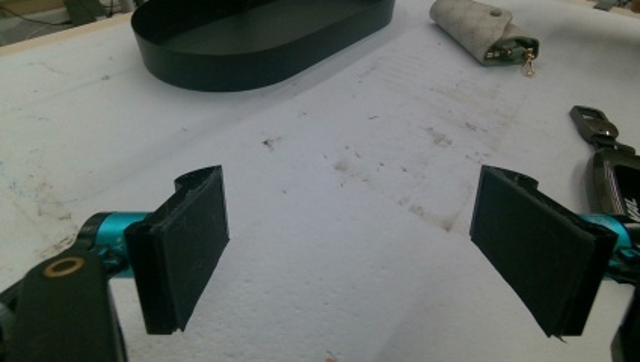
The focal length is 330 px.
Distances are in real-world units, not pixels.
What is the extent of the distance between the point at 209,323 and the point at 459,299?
10.8 cm

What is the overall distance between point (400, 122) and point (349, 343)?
157mm

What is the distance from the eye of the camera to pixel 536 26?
1.280ft

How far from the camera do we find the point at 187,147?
0.205 meters

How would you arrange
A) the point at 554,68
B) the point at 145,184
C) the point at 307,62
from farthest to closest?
the point at 554,68 > the point at 307,62 > the point at 145,184

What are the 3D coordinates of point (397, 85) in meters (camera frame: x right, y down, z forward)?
(0.064, -0.080, 0.272)

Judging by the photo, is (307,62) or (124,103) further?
(307,62)

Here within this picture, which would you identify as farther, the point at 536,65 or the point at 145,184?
the point at 536,65

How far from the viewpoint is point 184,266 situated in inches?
2.96

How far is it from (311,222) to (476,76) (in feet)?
0.728

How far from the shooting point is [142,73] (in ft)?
0.868

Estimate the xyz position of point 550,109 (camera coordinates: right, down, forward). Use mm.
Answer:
(184, -58, 261)

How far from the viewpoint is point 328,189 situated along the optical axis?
187mm

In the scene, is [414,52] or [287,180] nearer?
[287,180]

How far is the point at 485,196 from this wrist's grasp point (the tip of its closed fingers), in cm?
4.3

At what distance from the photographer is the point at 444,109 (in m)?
0.251

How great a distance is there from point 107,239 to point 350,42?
295 millimetres

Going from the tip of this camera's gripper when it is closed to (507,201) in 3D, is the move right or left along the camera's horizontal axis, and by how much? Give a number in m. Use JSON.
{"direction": "right", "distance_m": 0.040}

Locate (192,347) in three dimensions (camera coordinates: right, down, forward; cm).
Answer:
(-5.0, 6.5, 12.6)

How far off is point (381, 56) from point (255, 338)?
0.266 meters

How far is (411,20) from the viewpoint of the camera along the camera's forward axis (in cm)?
37.8

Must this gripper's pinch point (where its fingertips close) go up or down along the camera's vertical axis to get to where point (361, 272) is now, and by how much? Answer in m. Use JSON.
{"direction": "down", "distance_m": 0.035}

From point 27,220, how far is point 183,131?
0.306 feet

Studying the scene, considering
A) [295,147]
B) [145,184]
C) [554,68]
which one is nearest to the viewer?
[145,184]

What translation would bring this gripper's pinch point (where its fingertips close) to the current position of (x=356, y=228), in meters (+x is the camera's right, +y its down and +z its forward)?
(0.009, 0.017, 0.056)

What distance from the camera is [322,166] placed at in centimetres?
20.0

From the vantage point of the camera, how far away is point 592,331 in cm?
13.9
